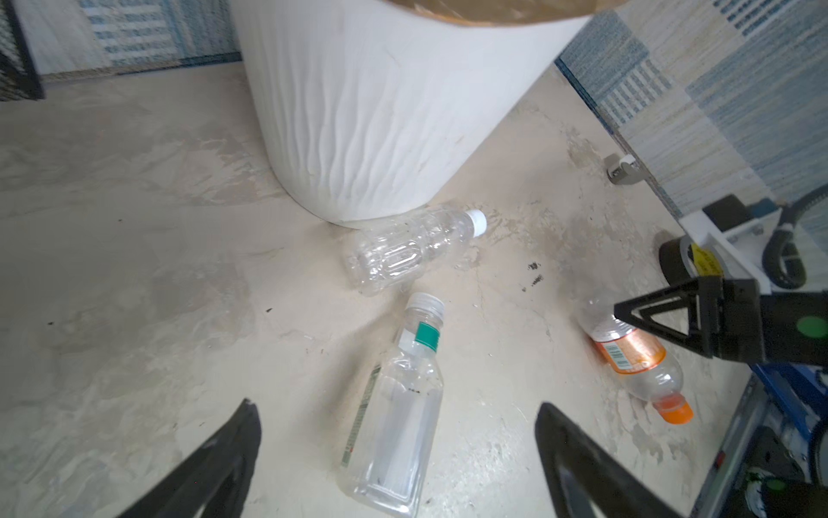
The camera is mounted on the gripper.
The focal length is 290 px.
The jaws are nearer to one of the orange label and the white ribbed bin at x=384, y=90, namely the white ribbed bin.
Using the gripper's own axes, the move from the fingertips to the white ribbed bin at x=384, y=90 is 5 mm to the left, 89 mm up and 115 mm forward.
